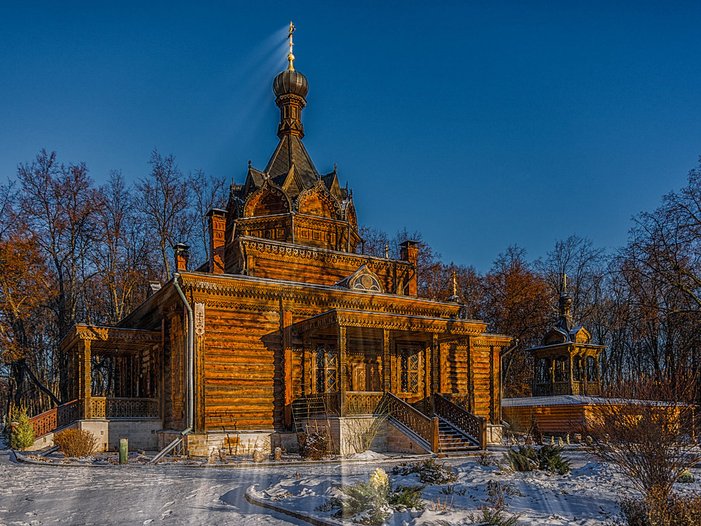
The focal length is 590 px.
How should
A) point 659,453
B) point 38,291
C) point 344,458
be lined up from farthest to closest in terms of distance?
point 38,291 > point 344,458 > point 659,453

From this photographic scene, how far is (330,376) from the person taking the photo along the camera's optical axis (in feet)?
69.9

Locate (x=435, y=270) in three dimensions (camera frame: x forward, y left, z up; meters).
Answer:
(43.04, -6.11, -0.51)

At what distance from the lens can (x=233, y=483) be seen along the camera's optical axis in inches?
466

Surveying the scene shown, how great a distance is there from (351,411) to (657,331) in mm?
26744

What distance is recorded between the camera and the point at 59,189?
3227 centimetres

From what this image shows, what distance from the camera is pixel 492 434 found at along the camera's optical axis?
77.2 feet

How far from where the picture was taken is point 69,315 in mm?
33826

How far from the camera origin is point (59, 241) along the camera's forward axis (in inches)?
1280

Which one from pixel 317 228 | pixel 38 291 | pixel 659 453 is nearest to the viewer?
pixel 659 453

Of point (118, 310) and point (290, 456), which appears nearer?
point (290, 456)

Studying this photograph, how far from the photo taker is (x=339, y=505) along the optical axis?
29.0 feet

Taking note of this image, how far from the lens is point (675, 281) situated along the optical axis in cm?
2513

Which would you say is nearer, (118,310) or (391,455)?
(391,455)

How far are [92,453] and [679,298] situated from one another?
3066 centimetres

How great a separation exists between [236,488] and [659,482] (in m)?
7.09

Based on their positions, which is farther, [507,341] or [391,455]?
[507,341]

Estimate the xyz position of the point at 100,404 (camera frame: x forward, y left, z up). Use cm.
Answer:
(2101, 890, -502)

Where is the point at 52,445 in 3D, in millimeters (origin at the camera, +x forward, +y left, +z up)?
(21651, 10946, -6711)

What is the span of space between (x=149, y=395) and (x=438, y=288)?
24.2m

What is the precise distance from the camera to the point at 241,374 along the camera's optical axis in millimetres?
19445

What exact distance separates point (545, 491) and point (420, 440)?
815cm

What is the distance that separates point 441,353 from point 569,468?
11.7m
